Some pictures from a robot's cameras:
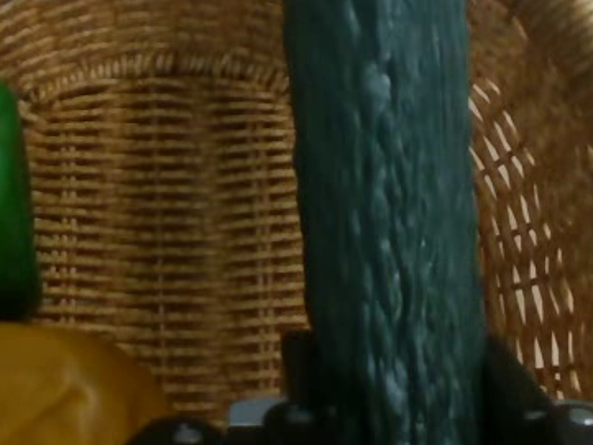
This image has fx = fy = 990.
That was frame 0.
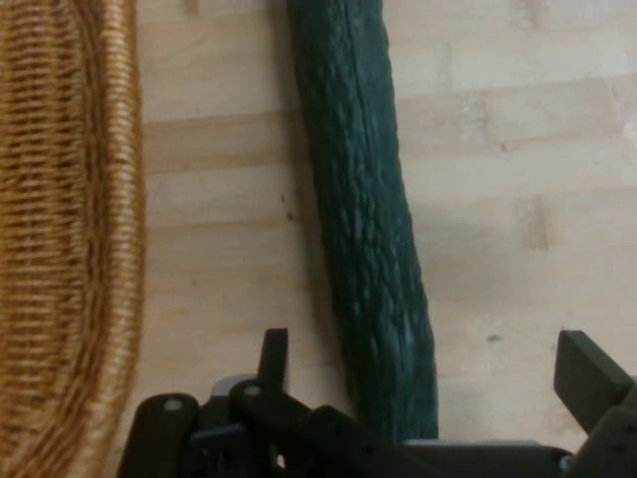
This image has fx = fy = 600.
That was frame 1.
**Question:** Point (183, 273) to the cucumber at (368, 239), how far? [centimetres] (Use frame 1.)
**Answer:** 8.2

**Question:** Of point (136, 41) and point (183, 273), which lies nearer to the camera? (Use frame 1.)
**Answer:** point (136, 41)

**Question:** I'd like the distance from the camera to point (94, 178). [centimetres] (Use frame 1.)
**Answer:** 25.6

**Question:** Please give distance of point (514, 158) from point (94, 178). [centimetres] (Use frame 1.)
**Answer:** 17.8

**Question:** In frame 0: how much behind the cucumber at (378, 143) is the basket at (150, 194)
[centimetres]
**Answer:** 15.7

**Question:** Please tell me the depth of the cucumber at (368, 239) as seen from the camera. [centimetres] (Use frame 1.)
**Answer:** 23.0

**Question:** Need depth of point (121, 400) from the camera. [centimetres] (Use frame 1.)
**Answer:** 18.7

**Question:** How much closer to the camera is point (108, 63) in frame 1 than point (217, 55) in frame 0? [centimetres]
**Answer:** 11.7

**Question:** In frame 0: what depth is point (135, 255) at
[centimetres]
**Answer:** 29.7

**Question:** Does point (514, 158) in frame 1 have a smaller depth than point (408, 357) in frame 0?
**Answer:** No.

